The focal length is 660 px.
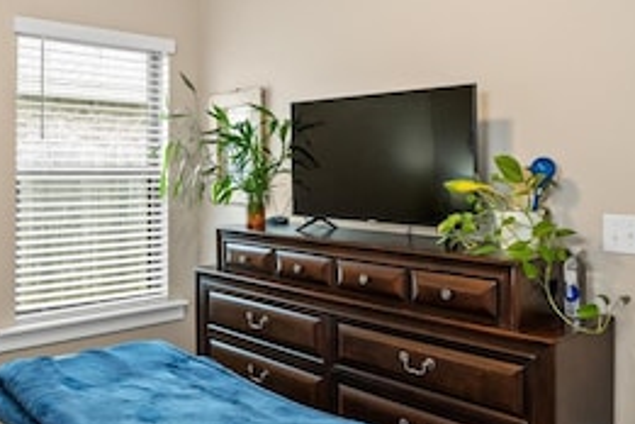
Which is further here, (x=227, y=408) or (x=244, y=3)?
(x=244, y=3)

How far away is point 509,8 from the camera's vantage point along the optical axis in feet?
8.43

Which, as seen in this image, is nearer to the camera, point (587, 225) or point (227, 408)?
point (227, 408)

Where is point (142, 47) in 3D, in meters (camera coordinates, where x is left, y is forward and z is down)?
(1.00, 3.56, -0.93)

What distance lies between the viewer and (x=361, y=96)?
290 centimetres

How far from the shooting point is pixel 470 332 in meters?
2.17

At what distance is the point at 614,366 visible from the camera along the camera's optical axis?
2.38 meters

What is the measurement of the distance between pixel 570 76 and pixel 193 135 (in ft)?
7.12

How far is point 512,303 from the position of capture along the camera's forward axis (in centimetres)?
214

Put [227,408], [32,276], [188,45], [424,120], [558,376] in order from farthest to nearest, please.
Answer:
[188,45], [32,276], [424,120], [558,376], [227,408]

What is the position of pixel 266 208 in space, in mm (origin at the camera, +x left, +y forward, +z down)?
(292, 3477, -26)

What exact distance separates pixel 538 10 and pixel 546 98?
0.32m

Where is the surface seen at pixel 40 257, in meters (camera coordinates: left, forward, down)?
(1.45, 3.25, 0.23)

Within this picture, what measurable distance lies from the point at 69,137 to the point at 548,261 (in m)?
2.39

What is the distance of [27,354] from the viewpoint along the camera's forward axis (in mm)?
3177

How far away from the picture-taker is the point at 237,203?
12.1ft

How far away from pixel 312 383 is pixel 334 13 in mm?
1722

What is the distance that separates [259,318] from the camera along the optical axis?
279 centimetres

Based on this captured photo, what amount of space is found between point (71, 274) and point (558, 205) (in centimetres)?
237

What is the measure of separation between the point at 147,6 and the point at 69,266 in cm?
152

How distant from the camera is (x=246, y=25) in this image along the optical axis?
3582mm

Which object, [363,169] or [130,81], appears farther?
[130,81]

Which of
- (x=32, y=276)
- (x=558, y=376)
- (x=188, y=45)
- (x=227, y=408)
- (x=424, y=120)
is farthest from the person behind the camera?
(x=188, y=45)
